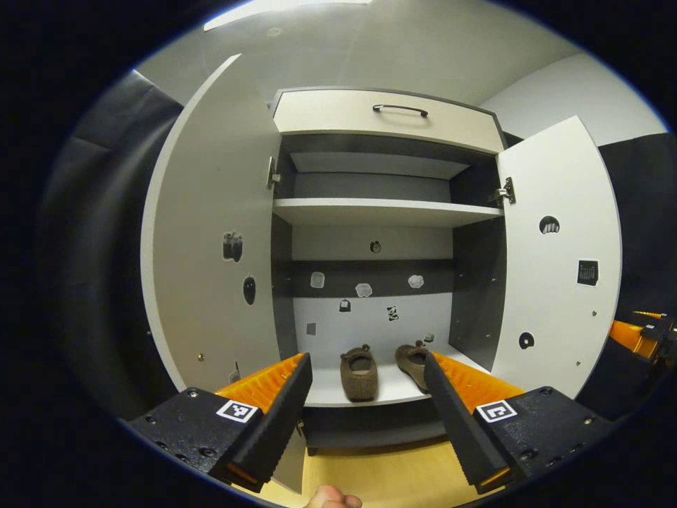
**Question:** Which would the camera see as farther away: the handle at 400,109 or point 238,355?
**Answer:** handle at 400,109

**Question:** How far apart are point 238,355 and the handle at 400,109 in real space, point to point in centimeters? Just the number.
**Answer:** 55.6

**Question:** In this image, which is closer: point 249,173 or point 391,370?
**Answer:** point 249,173

